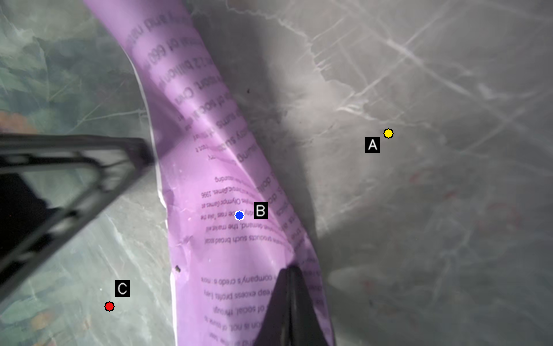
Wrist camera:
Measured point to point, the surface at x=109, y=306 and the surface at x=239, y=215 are 16.6 cm apart.
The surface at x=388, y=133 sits 7.5 cm from the camera.
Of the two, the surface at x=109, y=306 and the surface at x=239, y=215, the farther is the surface at x=109, y=306.
